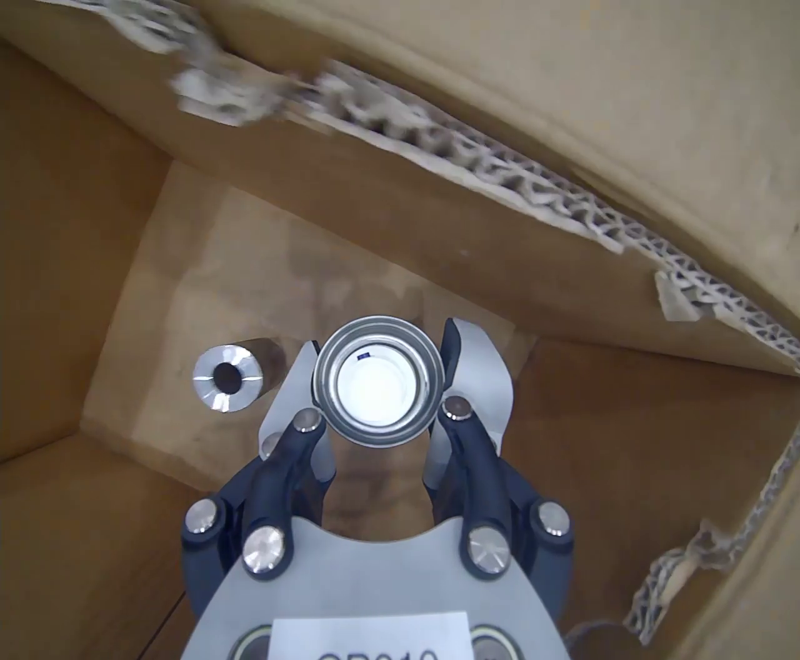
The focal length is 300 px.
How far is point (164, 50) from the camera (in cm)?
6.2
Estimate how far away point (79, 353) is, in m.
0.20
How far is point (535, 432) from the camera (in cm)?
17.8
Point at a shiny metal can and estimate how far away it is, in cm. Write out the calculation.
Location: (379, 372)
Edge pixels: (361, 444), (395, 318)
Apparent size = sqrt((395 - 361)^2 + (444 - 318)^2) = 131 px
Physical size: about 4.1 cm
Distance = focal length * physical size / apparent size = 300 * 4.1 / 131 = 9.4 cm
